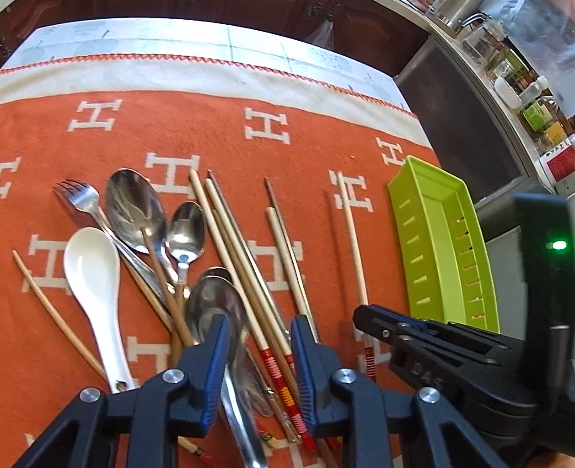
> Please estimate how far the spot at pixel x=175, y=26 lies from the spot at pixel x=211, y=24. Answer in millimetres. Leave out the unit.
60
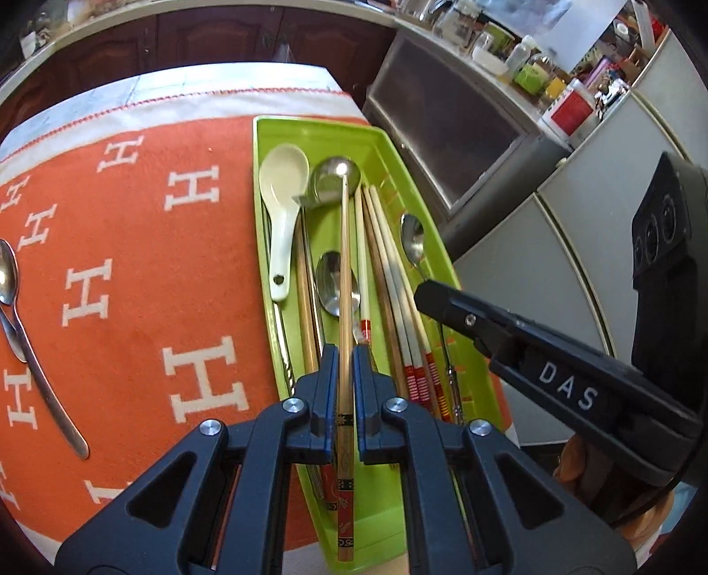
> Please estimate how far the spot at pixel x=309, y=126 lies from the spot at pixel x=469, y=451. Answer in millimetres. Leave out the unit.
241
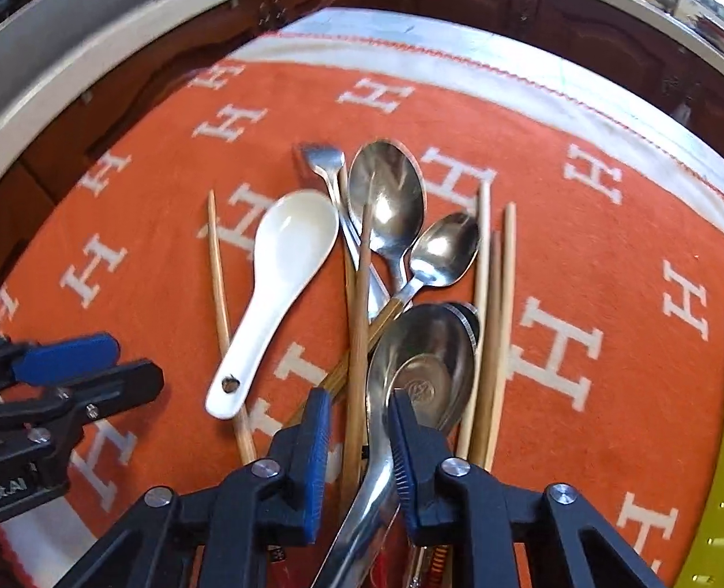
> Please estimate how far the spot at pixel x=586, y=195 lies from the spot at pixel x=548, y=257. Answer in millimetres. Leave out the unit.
72
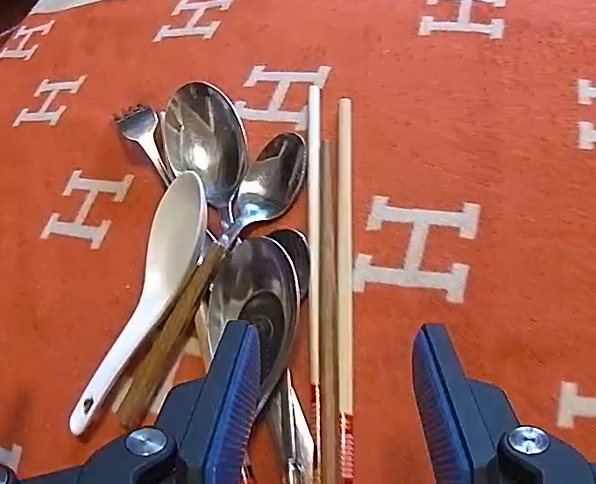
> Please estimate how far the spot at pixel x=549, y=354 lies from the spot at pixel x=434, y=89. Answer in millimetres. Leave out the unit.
140
